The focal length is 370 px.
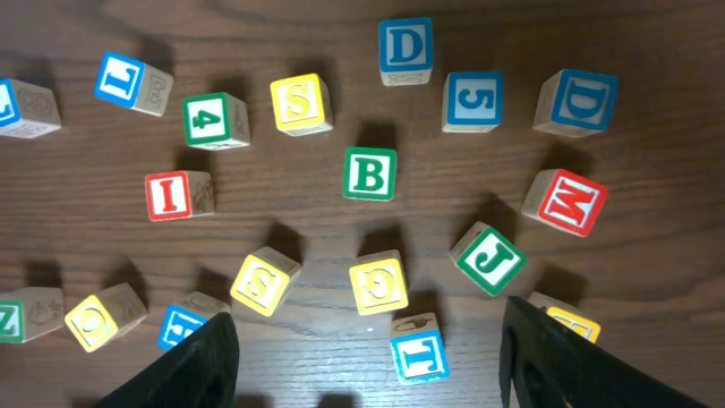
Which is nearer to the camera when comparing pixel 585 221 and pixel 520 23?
pixel 585 221

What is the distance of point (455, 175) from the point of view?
0.785 feet

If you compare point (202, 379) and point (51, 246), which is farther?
point (51, 246)

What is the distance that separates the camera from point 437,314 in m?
0.244

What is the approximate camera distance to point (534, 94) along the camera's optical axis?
0.232m

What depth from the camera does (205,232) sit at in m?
0.262

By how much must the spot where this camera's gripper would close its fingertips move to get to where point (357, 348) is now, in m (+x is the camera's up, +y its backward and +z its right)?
(-0.066, -0.157, -0.001)

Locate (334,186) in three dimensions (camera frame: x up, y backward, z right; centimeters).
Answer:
(1.1, -24.9, -1.6)

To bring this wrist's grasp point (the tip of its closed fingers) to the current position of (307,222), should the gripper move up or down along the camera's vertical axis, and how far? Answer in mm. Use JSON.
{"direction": "up", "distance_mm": 21}

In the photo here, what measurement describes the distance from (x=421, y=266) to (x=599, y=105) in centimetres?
13.9

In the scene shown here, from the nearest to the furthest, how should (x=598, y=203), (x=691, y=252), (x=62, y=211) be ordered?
(x=598, y=203)
(x=691, y=252)
(x=62, y=211)

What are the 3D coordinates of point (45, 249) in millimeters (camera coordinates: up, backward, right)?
(-36, -278, -239)

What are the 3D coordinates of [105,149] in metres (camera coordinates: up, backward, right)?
(0.039, -0.269, -0.186)

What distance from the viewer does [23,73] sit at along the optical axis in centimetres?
27.4

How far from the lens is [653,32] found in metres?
0.222

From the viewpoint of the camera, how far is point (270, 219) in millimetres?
256

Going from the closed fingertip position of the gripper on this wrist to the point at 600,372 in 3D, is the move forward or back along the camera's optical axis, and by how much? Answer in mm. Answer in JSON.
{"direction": "back", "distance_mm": 36}

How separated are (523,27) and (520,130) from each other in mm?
65

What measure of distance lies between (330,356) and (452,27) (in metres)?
0.234

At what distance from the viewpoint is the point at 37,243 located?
278mm

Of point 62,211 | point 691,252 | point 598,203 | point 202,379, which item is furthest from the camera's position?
point 62,211

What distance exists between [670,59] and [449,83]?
0.140 metres

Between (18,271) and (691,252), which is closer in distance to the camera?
(691,252)

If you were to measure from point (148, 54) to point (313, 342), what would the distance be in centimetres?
23.6

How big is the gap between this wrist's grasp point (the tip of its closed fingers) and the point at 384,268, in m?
0.123

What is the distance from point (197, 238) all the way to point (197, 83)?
4.33 inches

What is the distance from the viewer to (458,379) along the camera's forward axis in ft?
0.802
